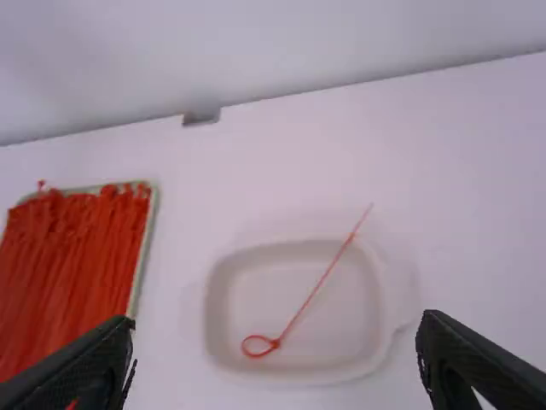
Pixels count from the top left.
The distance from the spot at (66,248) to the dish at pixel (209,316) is 10 inches.
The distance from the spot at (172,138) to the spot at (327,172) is 10 inches.
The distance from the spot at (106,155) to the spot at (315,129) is 14 inches.
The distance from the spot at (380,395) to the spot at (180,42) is 19 inches.
